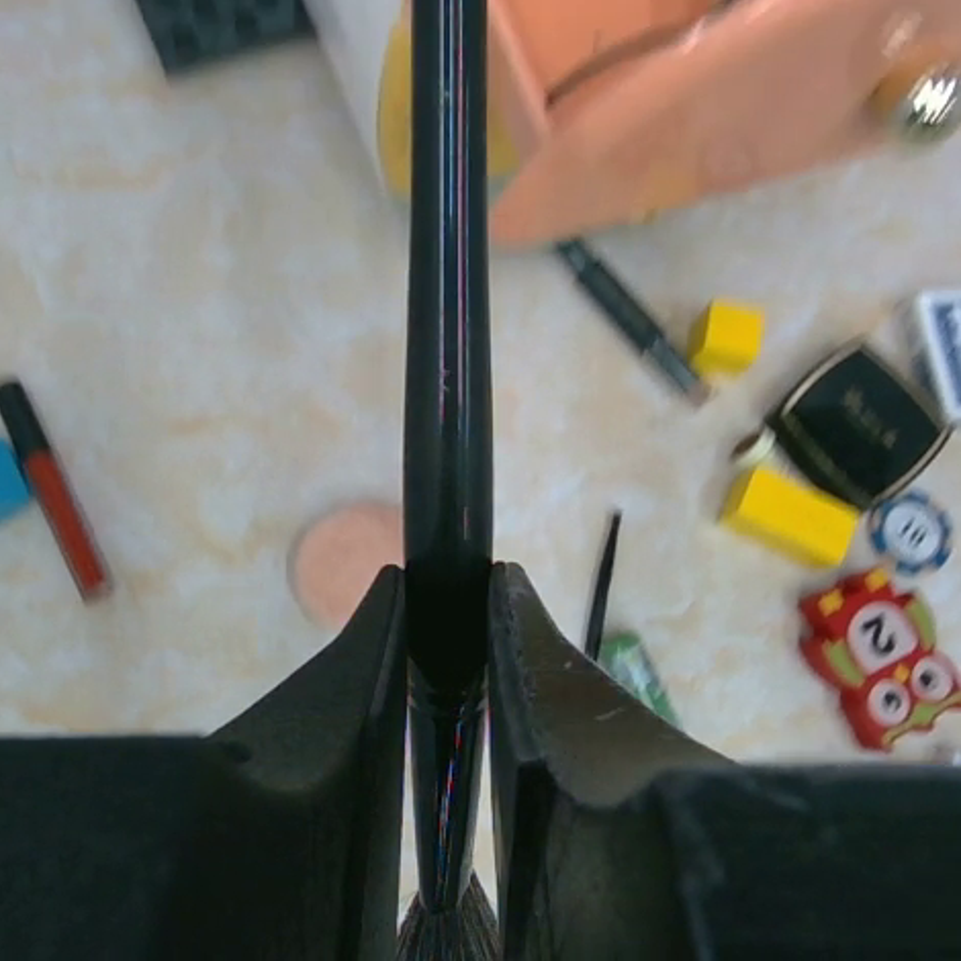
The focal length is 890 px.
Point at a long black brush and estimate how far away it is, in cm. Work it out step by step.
Pixel: (440, 563)
Edges: (403, 470), (491, 470)
Size in the image = 491 - 403 = 88 px
Real size ~ 1.3 cm
Distance = focal length * real size / size in the image = 890 * 1.3 / 88 = 13.1 cm
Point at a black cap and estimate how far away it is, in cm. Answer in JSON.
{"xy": [25, 430], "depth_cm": 37.4}
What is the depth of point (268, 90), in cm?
44.3
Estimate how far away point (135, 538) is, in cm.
37.7
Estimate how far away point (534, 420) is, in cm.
40.8
